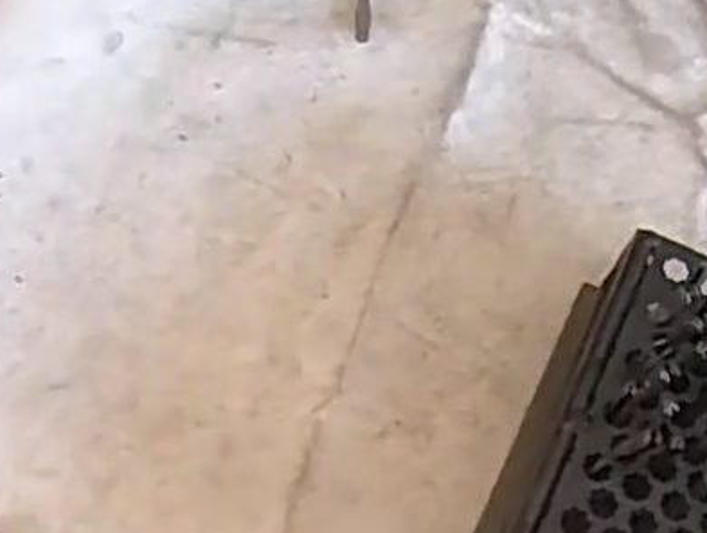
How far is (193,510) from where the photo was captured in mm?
339

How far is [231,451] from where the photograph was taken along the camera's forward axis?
1.150 feet

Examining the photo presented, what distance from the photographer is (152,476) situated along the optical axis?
0.342m

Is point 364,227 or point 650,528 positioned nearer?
point 650,528

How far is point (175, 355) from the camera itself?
0.364 metres

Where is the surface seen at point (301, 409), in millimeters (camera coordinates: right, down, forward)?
(-18, 49, 358)

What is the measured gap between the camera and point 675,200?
401 millimetres

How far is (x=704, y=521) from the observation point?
0.290 metres

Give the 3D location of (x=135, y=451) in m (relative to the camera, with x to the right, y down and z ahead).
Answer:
(-0.071, 0.060, 0.344)

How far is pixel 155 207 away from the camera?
38.8cm

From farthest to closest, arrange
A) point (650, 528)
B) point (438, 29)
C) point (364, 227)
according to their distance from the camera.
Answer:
point (438, 29) > point (364, 227) > point (650, 528)

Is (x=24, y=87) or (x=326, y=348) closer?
(x=326, y=348)

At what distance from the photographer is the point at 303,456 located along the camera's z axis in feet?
1.154

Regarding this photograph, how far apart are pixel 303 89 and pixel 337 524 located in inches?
6.68

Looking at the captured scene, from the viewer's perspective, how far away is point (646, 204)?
40.1 centimetres

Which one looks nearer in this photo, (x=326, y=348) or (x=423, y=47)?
(x=326, y=348)

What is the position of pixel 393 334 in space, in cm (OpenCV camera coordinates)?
(1.4, 2.4, 37.2)

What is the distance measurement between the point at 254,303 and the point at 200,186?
52mm

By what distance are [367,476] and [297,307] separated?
0.064m

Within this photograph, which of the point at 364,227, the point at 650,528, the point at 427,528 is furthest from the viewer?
the point at 364,227

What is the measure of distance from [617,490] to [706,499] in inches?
1.00

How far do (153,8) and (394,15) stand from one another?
0.098 metres

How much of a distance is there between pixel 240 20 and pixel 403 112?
8.0cm
